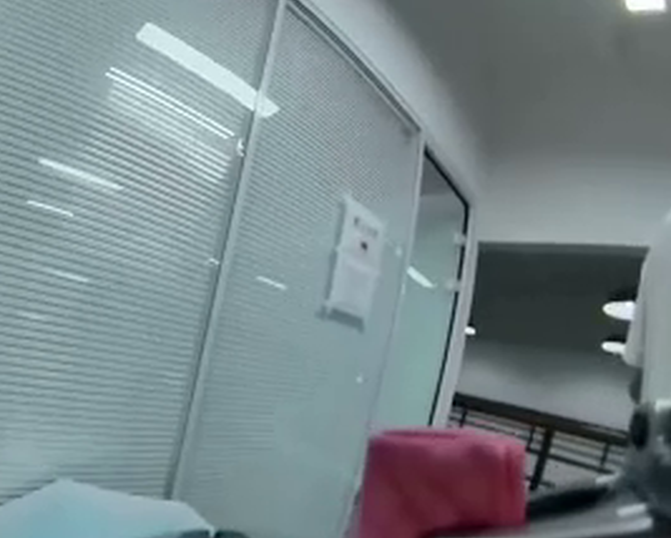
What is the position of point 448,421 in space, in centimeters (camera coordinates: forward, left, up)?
(296.5, -94.2, -115.4)

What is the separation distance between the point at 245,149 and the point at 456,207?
2110 mm

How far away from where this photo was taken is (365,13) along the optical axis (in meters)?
1.966

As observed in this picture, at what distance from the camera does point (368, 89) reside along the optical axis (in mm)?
1937

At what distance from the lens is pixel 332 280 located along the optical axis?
166.8cm

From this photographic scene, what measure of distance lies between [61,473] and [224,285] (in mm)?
760

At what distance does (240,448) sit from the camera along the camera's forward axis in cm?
124.8

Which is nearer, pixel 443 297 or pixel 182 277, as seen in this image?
pixel 182 277

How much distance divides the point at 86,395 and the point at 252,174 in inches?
35.29

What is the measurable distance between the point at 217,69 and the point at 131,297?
80.6 centimetres

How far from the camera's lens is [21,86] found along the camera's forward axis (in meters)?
0.684

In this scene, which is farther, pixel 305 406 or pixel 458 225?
pixel 458 225

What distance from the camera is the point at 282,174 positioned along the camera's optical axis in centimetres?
141.7

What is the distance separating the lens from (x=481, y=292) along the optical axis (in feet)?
12.603

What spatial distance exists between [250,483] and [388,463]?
136.6 cm

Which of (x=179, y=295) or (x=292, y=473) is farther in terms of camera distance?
(x=292, y=473)

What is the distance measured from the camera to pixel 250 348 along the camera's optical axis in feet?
4.199

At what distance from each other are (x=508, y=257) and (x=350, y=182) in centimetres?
203.0

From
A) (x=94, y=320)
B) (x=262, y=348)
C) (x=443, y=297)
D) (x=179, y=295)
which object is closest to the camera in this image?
(x=94, y=320)

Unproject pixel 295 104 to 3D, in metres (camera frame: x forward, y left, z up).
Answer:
(1.487, 0.130, 0.645)

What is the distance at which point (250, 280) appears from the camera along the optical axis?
4.204ft

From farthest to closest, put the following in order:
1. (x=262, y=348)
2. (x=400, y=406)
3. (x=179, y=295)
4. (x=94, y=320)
(x=400, y=406) > (x=262, y=348) > (x=179, y=295) > (x=94, y=320)

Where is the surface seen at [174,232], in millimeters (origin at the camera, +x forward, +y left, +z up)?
(1039, 454, 118)
